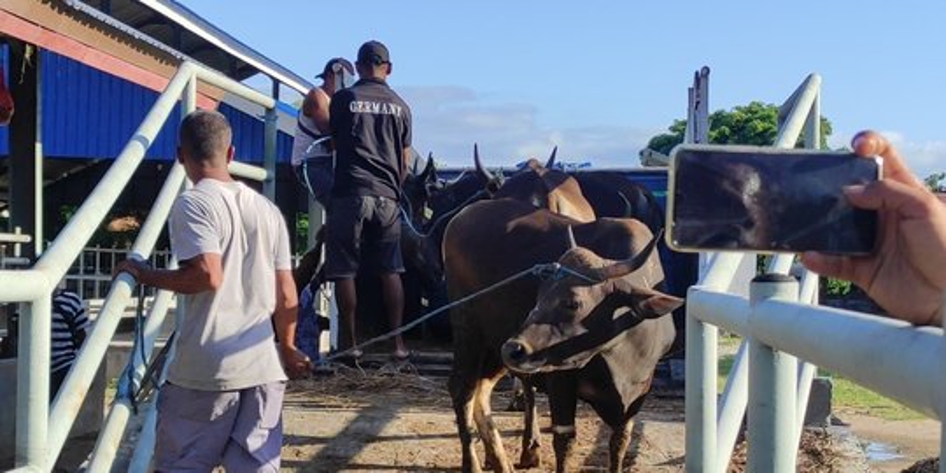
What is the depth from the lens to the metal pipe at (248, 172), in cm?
601.6
